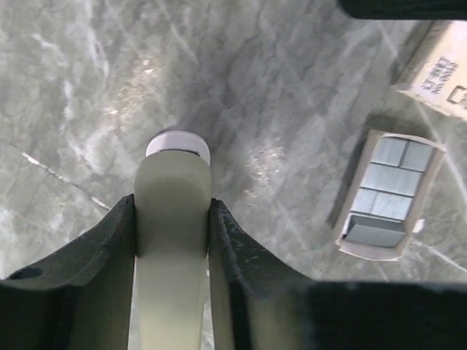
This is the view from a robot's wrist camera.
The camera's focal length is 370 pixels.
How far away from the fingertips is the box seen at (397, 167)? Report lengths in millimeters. 103mm
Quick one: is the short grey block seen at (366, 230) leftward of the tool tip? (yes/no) no
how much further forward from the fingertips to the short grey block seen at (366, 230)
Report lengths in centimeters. 0.5cm
